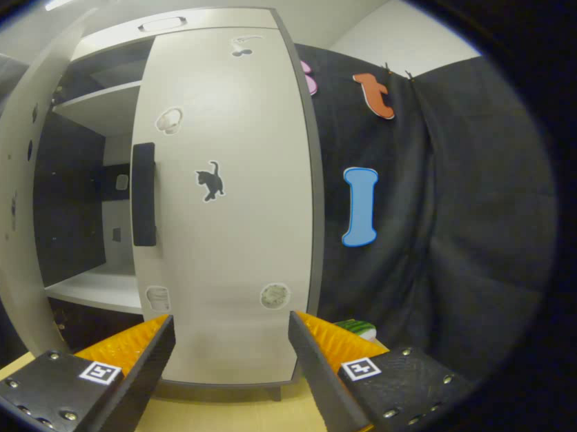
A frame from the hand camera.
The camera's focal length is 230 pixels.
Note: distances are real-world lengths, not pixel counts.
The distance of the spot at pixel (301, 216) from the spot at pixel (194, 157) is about 16.7 centimeters.
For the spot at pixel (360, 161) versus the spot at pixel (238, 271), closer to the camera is the spot at pixel (238, 271).
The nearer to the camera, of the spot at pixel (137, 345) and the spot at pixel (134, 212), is the spot at pixel (137, 345).
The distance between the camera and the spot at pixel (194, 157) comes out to 25.9 centimeters.
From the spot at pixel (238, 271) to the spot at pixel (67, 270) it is 43.0 centimeters.
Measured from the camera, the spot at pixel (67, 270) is 29.4 centimeters away.
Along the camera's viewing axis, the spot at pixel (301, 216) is 29.6 centimeters out.
